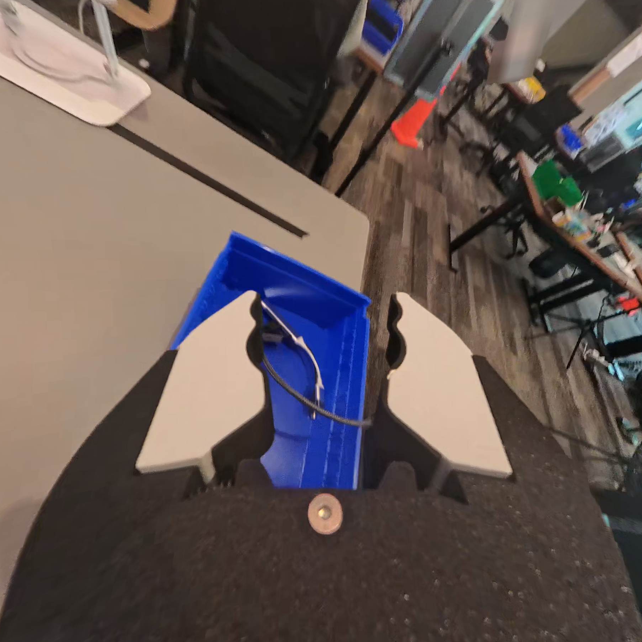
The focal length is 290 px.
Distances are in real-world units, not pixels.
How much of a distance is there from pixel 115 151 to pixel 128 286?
0.766 ft

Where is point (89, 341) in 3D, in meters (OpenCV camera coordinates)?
(-0.257, 0.022, 0.325)

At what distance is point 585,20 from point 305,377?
7423 millimetres

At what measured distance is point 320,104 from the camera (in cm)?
115.2

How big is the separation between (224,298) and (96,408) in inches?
7.59

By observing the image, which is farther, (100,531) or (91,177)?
(91,177)

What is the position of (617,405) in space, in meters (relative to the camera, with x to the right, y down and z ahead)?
(2.821, 0.801, 2.678)

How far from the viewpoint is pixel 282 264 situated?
383 mm

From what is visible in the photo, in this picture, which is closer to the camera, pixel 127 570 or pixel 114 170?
pixel 127 570

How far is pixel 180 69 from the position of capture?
1.681 metres

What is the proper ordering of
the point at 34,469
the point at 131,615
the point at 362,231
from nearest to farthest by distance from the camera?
the point at 131,615 → the point at 34,469 → the point at 362,231

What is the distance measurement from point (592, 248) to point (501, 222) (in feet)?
4.662

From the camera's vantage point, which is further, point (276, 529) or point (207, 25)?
point (207, 25)

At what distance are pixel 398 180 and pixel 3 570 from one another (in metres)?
2.815

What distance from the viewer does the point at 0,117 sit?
376mm

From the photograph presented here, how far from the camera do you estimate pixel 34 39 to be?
43.4 cm

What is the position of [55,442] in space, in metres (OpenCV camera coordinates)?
(-0.251, 0.115, 0.281)

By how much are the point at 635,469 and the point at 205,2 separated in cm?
316.6

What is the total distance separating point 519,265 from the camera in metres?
2.968

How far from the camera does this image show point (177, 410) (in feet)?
0.237

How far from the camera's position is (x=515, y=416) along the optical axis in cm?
7.1

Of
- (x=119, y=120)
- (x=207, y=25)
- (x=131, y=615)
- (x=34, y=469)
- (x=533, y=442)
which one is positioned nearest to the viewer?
(x=131, y=615)

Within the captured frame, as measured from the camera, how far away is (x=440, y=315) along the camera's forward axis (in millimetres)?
1930
